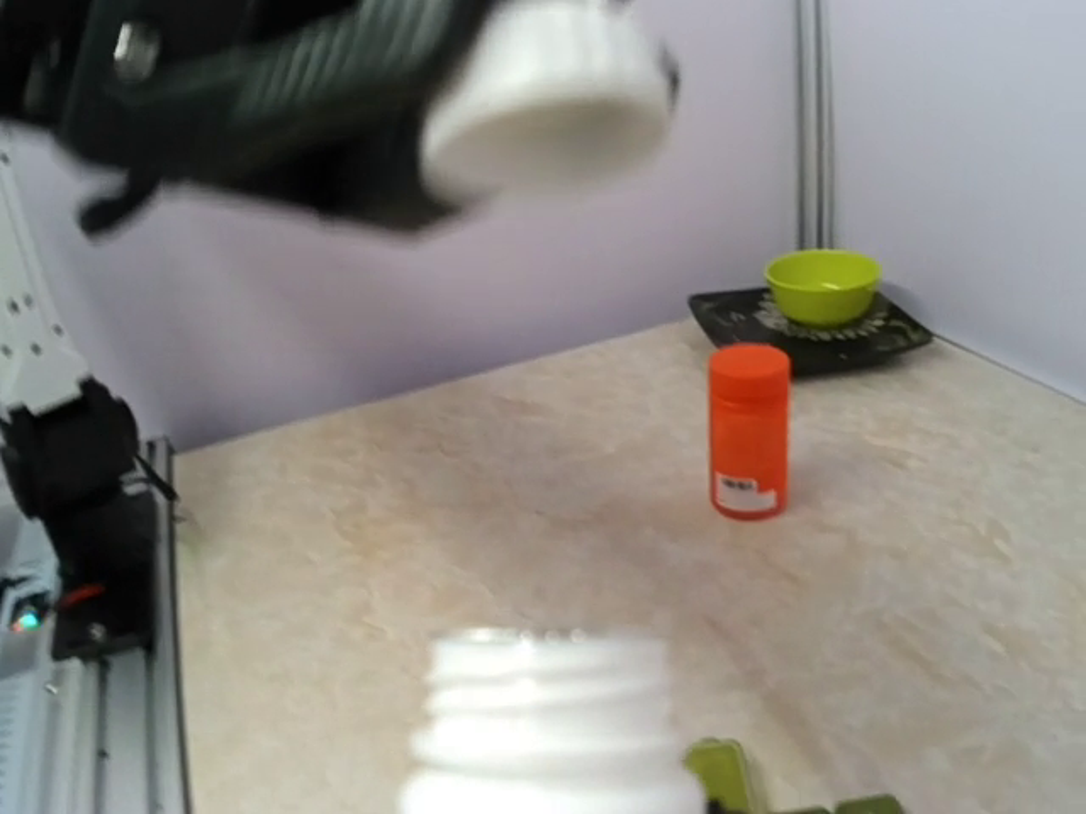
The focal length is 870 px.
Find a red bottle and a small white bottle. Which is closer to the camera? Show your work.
Red bottle: at (749, 373), depth ≈ 52.3 cm
Small white bottle: at (552, 719), depth ≈ 7.5 cm
Comparison: 7.5 < 52.3
Closer: small white bottle
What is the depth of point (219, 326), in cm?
76.7
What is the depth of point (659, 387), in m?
0.764
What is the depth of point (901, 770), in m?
0.369
